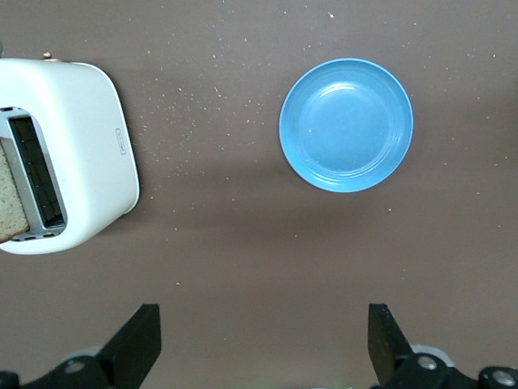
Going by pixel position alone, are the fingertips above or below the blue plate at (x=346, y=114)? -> Below.
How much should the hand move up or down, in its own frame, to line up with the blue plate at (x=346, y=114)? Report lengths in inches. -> Up 4.9in.
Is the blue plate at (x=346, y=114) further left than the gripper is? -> No.
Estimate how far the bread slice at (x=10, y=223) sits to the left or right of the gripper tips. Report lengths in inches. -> Left 11.5in.
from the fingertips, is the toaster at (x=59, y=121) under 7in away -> No.
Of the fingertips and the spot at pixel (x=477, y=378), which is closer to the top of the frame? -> The fingertips.
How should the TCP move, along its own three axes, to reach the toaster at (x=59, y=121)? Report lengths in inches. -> Left 9.4in; up 4.1in; forward 8.9in.
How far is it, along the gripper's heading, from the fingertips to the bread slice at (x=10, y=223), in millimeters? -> ~217mm.
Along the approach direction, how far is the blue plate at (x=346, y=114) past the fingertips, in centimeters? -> ~38.0cm.
